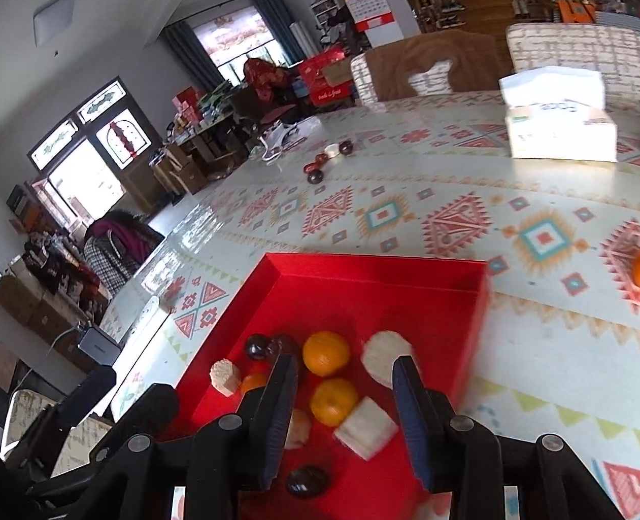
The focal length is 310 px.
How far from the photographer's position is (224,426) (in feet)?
0.24

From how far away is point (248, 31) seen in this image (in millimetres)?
5151

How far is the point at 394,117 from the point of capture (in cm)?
59.0

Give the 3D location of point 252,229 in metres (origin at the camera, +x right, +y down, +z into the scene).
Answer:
(-0.110, -0.051, 0.497)

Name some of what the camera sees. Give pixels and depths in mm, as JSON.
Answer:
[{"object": "tissue box", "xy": [560, 132], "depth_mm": 249}]

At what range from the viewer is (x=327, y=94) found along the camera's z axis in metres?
2.54

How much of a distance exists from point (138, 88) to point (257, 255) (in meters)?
5.75

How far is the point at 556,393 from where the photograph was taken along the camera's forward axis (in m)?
0.14

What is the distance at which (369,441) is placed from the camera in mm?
159

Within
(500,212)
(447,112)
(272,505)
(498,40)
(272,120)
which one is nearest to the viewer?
(272,505)

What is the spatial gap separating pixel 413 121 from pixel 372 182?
0.21m

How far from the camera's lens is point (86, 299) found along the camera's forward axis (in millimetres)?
2632

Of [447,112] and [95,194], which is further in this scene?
[95,194]

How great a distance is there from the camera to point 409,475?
0.489ft

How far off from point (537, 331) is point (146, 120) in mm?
5872

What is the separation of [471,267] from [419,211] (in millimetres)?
137

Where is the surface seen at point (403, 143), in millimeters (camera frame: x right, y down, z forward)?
(133, -192, 471)

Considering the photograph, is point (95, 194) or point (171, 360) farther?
point (95, 194)
